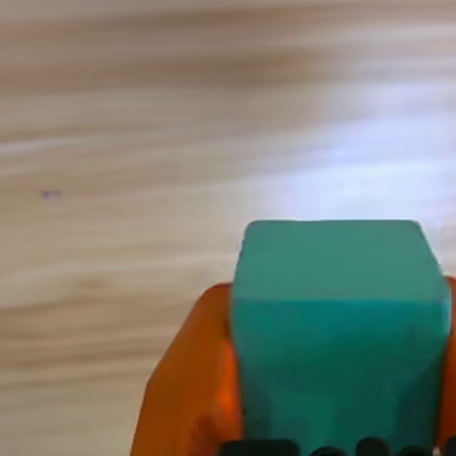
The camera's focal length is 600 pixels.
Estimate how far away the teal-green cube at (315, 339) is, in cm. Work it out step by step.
True size ~ 4.0 cm
Edges: (234, 339), (446, 339)
Apparent size = 446 - 234 = 212 px
Distance from the camera = focal length * true size / apparent size = 600 * 4.0 / 212 = 11.3 cm
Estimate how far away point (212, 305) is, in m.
0.126
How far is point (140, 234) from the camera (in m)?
0.278
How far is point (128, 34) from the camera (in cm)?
24.1
